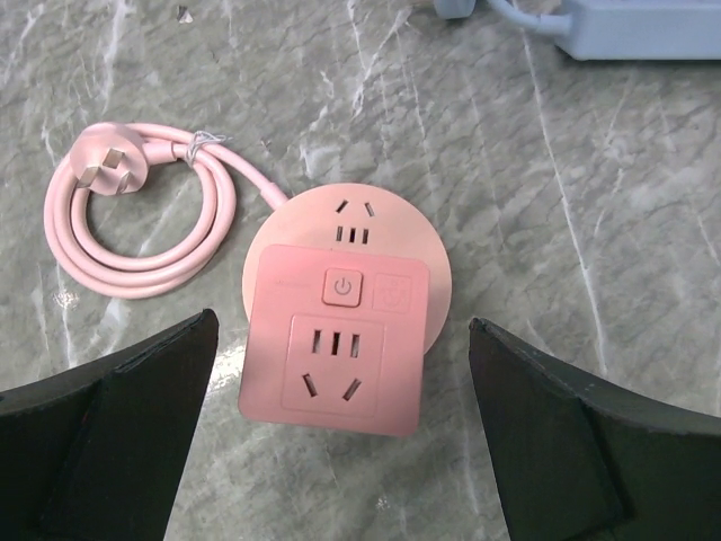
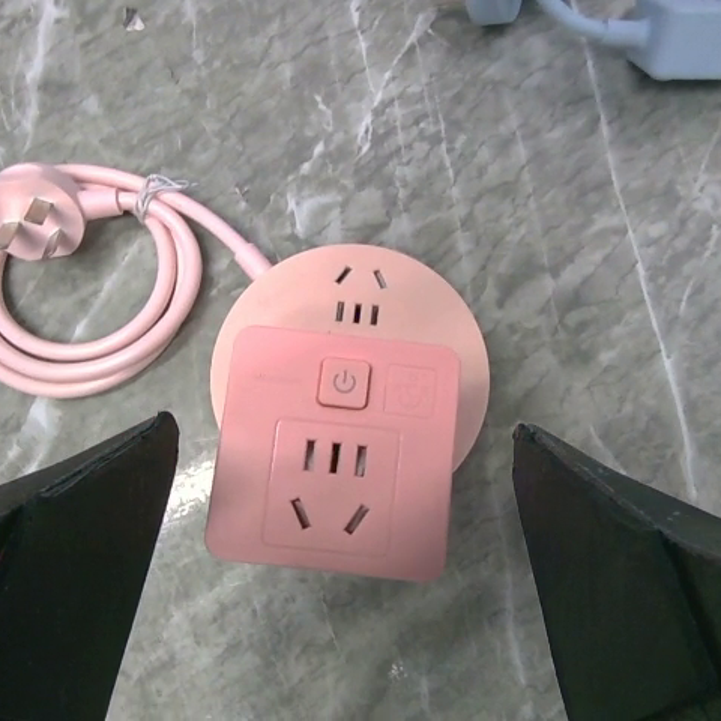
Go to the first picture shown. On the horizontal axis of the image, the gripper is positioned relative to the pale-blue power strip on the left.
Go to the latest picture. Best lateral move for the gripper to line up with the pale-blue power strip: right.
